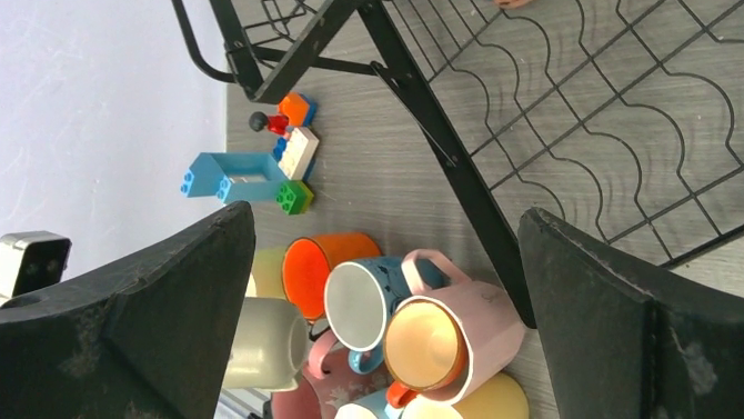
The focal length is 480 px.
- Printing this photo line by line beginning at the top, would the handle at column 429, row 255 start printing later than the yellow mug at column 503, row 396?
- No.
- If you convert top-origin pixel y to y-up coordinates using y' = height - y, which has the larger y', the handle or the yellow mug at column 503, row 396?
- The handle.
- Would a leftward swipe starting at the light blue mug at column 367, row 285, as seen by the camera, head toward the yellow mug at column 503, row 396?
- No.
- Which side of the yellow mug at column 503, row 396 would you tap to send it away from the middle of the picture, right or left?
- Left.
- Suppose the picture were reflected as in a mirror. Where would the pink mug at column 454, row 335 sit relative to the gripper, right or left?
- Left.
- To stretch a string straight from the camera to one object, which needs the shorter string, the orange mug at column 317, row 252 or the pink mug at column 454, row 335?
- The pink mug.
